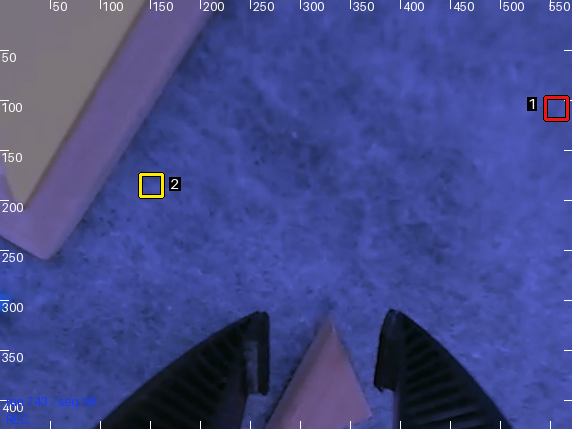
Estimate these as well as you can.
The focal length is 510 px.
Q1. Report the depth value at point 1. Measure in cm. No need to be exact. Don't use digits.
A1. eleven centimetres

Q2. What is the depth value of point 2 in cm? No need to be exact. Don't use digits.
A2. thirteen centimetres

